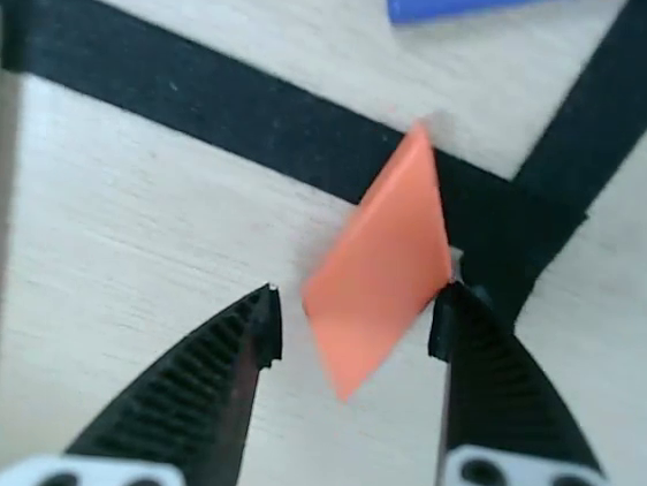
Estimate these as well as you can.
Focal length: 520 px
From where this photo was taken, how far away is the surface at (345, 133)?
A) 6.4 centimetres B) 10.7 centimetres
B) 10.7 centimetres
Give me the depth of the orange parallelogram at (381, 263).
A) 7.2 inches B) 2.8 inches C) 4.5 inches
C) 4.5 inches
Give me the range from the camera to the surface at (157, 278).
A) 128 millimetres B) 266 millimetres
A) 128 millimetres
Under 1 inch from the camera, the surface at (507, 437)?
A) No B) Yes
A) No
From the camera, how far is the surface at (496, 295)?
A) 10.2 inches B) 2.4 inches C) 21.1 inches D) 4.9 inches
D) 4.9 inches
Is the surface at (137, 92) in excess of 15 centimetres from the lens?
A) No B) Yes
A) No
